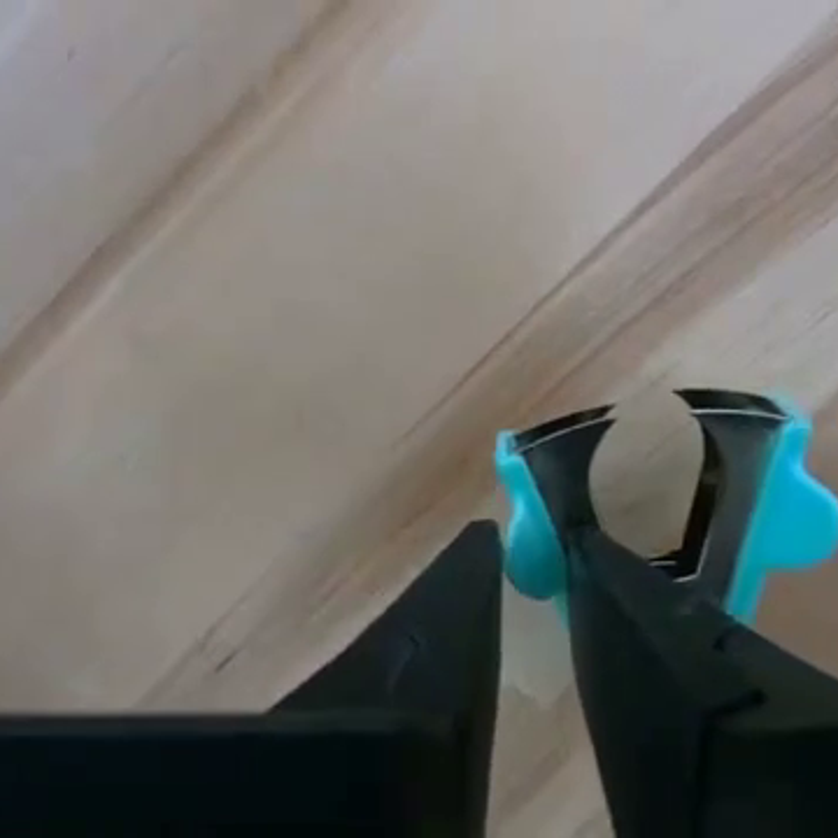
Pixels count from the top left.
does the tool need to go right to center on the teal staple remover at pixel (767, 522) Yes
